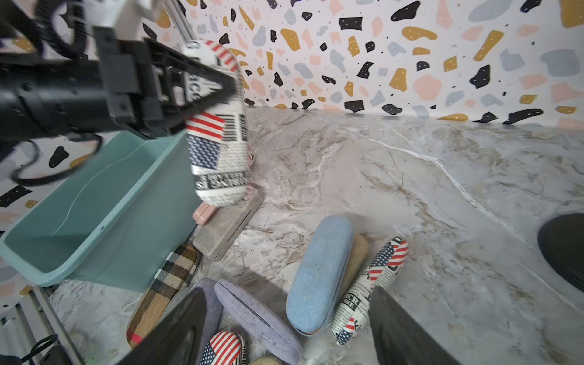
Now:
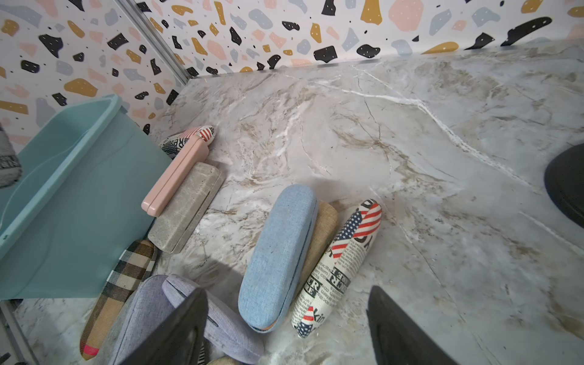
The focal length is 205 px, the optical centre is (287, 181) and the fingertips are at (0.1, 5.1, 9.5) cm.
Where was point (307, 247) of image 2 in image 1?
[345, 269]
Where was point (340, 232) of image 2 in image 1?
[375, 260]
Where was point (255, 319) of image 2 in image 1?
[304, 323]
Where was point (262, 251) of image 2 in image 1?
[308, 268]
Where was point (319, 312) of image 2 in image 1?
[358, 323]
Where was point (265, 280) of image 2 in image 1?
[313, 292]
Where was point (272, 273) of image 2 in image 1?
[319, 287]
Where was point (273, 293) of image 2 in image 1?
[320, 303]
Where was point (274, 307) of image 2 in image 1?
[322, 315]
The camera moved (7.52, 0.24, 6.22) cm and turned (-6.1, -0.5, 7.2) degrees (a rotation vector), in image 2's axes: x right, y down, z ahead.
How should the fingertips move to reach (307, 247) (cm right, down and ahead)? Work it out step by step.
Same point in image 1: (345, 269)
Lens distortion: small
Without the rotation = (345, 269) rotated by (6.1, 0.5, -7.2) degrees = (354, 237)
Parallax in x = 354 - 307 = 47 px
Pixels from centre = 354 - 287 = 67 px
Depth = (focal length * move right - pixels from centre * move ahead) / parallax = (205 * 7.52 - 67 * 6.22) / 47 = (1541.6 - 416.74) / 47 = 1124.86 / 47 = 23.9 cm
Right of the camera ~ 2.4 cm
Down from the camera ~ 7.2 cm
Offset = (right, down, depth) - fingertips = (2.4, 7.2, 23.9) - (0.1, 5.1, 9.5) = (2.3, 2.1, 14.4) cm
Is that point where the fingertips would close? no
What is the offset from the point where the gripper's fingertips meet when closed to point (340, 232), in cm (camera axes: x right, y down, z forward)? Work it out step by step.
Same point in image 1: (375, 260)
Lens distortion: small
Without the rotation = (375, 260) rotated by (6.1, 0.5, -7.2) degrees = (382, 225)
Parallax in x = 382 - 340 = 42 px
Pixels from centre = 382 - 287 = 95 px
Depth = (focal length * move right - pixels from centre * move ahead) / parallax = (205 * 7.52 - 95 * 6.22) / 42 = (1541.6 - 590.9) / 42 = 950.7 / 42 = 22.6 cm
Right of the camera ~ 5.8 cm
Down from the camera ~ 5.3 cm
Offset = (right, down, depth) - fingertips = (5.8, 5.3, 22.6) - (0.1, 5.1, 9.5) = (5.7, 0.2, 13.1) cm
Is that point where the fingertips would close? no
